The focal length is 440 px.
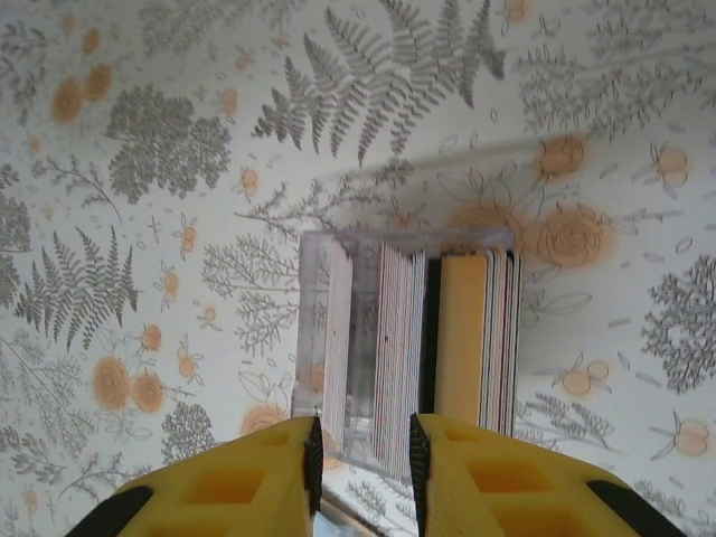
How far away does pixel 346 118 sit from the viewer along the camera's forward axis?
25.6cm

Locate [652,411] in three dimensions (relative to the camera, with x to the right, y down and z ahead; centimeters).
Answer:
(12.7, 6.2, 18.8)

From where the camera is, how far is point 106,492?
1.075 feet

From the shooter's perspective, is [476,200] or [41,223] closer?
[476,200]

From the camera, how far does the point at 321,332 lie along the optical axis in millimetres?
257

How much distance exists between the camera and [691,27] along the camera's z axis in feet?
0.618

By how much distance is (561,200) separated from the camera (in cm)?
20.7

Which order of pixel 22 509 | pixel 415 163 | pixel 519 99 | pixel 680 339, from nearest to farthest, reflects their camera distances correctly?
pixel 680 339, pixel 519 99, pixel 415 163, pixel 22 509

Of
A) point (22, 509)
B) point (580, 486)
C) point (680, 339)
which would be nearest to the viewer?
point (580, 486)

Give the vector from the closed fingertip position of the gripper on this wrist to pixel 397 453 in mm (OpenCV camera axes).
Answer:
(13, 35, 72)

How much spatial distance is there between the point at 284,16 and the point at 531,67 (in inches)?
6.30

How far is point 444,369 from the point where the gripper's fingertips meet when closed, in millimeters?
70

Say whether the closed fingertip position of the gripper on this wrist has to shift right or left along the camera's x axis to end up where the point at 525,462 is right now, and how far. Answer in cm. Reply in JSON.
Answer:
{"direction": "right", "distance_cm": 2.5}

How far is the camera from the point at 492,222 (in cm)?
22.0

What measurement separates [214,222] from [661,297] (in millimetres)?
257

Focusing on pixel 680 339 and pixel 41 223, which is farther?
pixel 41 223

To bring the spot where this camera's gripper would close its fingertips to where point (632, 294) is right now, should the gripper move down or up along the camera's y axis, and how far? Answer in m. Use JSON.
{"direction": "up", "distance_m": 0.024}

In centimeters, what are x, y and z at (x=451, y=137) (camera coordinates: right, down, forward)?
(4.8, -6.9, 23.0)

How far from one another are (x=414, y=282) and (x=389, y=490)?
135 mm

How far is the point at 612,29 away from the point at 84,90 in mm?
382

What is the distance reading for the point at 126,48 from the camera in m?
0.338

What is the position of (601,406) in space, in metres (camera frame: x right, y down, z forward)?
(0.109, 0.063, 0.197)

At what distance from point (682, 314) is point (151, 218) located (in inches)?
12.83

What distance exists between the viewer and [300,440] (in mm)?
77

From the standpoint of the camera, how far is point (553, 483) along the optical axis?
2.44 inches

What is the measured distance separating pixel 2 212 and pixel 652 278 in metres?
0.509

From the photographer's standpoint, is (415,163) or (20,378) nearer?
(415,163)
